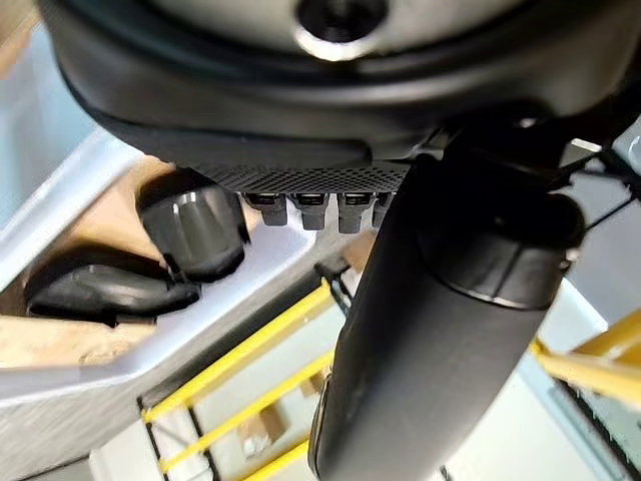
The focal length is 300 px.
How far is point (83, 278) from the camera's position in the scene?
1.400 ft

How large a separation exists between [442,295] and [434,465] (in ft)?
0.188

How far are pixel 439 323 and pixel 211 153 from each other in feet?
0.187

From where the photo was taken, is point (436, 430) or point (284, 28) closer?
point (284, 28)

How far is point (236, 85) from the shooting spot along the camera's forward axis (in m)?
0.049

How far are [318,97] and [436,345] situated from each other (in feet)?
0.169

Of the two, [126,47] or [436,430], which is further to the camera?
[436,430]

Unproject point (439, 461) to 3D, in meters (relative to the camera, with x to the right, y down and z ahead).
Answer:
(0.028, 0.056, 0.083)

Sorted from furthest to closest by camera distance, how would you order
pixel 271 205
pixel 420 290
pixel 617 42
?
1. pixel 271 205
2. pixel 420 290
3. pixel 617 42

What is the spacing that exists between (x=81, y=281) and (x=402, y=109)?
536 mm

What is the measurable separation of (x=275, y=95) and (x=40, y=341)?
648 mm

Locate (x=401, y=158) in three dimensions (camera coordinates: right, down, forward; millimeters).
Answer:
(13, -19, 62)

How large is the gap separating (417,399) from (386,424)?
13 mm

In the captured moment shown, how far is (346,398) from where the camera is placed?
80 mm

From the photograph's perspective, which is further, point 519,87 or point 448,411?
point 448,411

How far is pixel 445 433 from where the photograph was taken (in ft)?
0.245

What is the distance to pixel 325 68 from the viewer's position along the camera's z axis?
4.8 centimetres

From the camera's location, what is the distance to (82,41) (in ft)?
0.139

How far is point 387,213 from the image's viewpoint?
65 millimetres

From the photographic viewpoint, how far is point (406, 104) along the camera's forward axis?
4.9 cm

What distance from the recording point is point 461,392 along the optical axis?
0.066 metres

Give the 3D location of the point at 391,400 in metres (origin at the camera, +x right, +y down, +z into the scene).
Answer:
(0.013, 0.034, 0.072)

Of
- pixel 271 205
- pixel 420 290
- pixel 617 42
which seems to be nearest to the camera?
pixel 617 42
